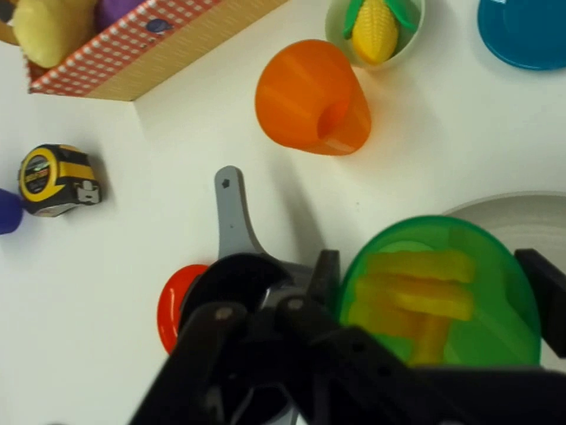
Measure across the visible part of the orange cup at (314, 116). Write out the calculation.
Actual size ≈ 8.3 cm
Opposite edges: (286, 47), (330, 154)
Size in the image = √((330 - 286)² + (154 - 47)²) = 116 px
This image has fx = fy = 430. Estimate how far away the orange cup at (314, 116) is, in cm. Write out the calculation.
Depth = focal length · actual size / size in the image = 430 · 8.3 / 116 = 30.8 cm
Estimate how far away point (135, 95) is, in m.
0.457
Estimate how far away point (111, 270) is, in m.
0.460
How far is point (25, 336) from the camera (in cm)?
50.0
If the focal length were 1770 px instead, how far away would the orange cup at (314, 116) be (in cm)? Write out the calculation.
Depth = focal length · actual size / size in the image = 1770 · 8.3 / 116 = 126.6 cm
